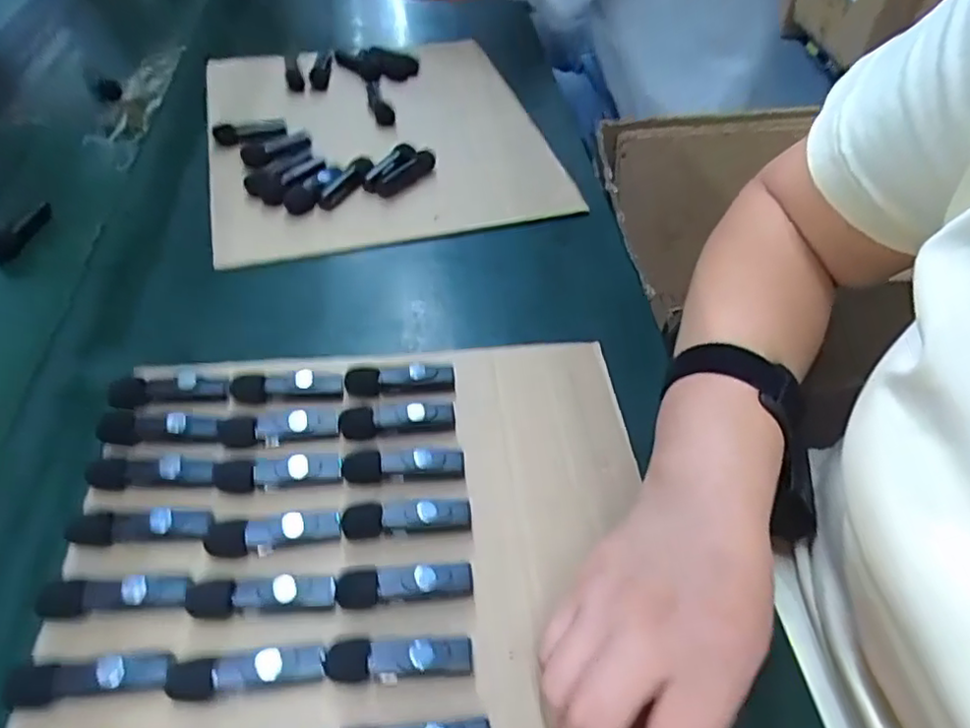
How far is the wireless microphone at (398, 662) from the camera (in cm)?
28.4
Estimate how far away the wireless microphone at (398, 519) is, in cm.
32.8
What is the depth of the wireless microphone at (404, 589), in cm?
30.6
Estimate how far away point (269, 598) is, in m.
0.29
